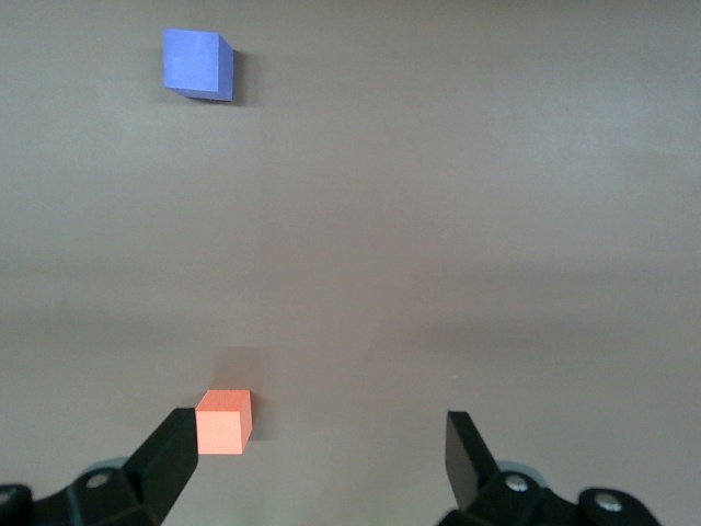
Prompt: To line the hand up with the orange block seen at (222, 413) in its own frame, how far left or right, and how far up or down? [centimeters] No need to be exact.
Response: Left: 15 centimeters, down: 18 centimeters.

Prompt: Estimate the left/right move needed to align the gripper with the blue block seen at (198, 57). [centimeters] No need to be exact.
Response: Left: 15 centimeters.

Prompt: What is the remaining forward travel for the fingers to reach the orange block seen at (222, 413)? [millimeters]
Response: 366 millimeters.

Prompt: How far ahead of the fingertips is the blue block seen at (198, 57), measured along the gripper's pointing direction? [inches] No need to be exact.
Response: 13 inches.

